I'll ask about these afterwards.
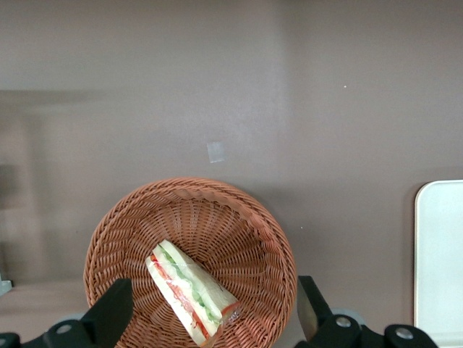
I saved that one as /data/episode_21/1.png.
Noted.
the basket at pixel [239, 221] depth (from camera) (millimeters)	429
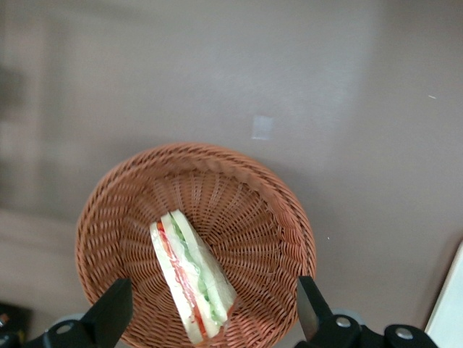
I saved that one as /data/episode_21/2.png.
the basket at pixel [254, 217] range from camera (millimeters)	373
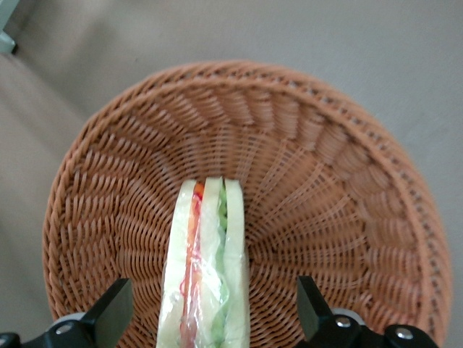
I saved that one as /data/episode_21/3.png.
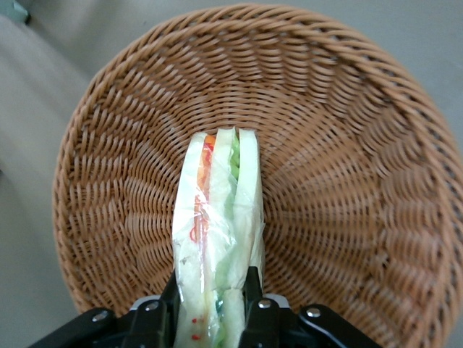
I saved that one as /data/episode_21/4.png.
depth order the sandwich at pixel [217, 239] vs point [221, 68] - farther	point [221, 68]
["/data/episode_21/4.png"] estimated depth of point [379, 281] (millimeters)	204
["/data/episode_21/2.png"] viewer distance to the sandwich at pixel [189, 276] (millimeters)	308
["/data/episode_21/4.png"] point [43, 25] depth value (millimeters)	290
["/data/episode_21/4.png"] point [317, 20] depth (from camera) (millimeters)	168
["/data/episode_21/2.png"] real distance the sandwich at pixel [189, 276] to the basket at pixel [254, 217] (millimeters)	115
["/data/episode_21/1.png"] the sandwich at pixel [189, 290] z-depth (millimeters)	354
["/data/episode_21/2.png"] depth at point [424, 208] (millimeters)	378
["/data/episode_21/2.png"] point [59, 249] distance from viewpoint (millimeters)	409
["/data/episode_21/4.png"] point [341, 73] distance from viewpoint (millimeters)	179
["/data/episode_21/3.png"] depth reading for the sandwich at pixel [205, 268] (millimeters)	174
